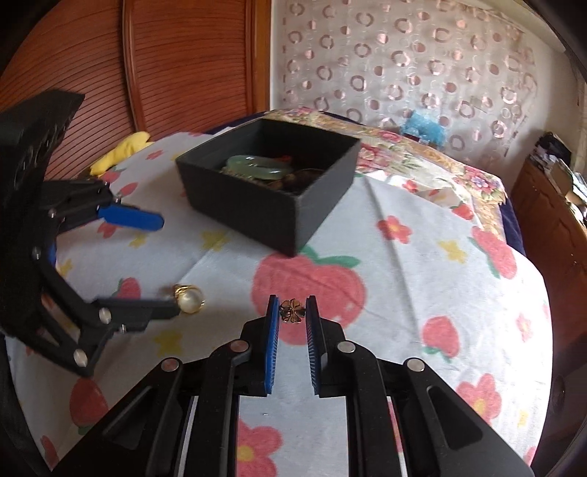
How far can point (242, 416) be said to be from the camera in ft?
0.314

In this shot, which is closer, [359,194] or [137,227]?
[137,227]

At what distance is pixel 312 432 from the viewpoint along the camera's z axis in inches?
3.57

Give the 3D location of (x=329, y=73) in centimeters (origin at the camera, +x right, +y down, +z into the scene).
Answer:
(32.6, -152.0, 153.3)

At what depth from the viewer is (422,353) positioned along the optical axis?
0.388 feet

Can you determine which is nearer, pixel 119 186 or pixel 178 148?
pixel 119 186

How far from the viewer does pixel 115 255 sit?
16.8 cm

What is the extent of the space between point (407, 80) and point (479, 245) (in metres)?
1.856

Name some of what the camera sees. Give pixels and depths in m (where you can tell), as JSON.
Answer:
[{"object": "wooden panel", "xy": [165, 62]}, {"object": "yellow plush", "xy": [121, 152], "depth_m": 0.457}, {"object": "pearl", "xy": [191, 299], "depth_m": 0.142}, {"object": "pale green jade bangle", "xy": [257, 167]}, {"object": "black open box", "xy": [242, 209], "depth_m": 0.162}, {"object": "floral quilt", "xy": [422, 154], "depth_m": 0.961}]

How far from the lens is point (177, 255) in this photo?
0.557 feet

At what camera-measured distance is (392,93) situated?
140.5 centimetres

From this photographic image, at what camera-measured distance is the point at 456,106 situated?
1160mm

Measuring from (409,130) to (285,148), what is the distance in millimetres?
1773

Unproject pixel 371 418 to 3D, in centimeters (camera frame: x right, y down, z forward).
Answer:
(2.1, 4.6, 4.5)

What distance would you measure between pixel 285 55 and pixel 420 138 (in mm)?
1434

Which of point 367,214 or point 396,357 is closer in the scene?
point 396,357

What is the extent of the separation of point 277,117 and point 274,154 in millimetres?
1034

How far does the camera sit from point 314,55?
145.9 centimetres
